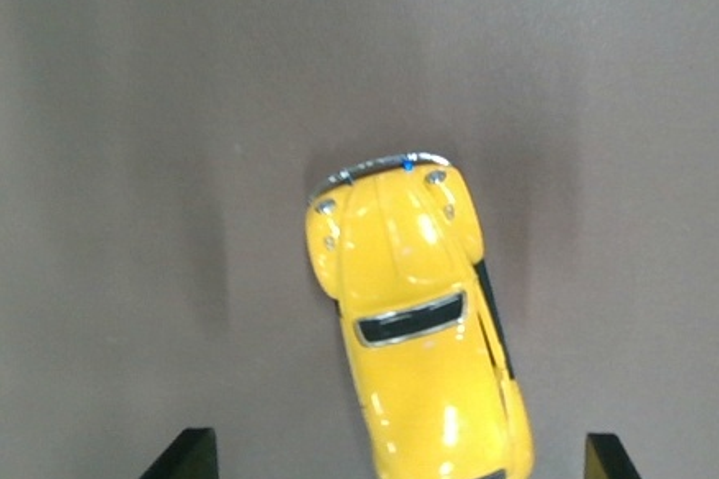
Along the gripper's own axes, the car located at (396, 246) is offset from the fingertips by 0.2 cm to the left, 5.3 cm up and 0.2 cm back.
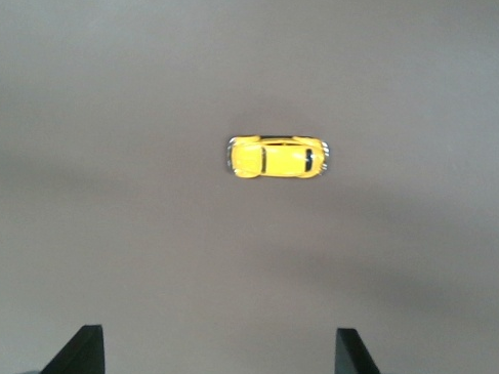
Along the gripper's own axes, the car located at (300, 157) is offset from the fingertips by 6.9 cm to the right, 6.6 cm up and 27.8 cm forward.
